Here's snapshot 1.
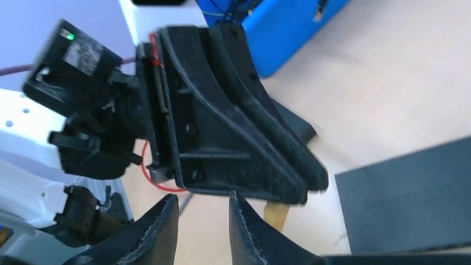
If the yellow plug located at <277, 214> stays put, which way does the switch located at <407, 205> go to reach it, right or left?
left

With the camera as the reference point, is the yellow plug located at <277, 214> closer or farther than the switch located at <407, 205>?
closer

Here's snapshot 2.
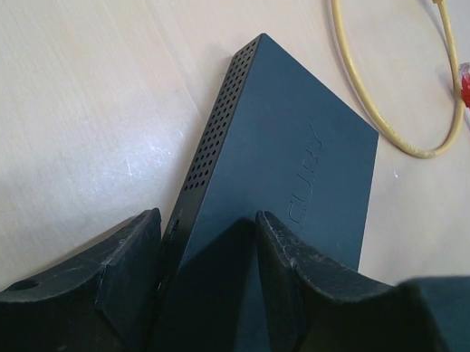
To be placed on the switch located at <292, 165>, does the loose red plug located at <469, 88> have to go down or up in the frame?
down

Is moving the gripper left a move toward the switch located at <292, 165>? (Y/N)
N

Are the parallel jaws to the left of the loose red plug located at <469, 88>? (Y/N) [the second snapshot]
Y

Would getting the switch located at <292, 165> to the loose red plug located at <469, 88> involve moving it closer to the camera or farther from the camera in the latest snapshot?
farther

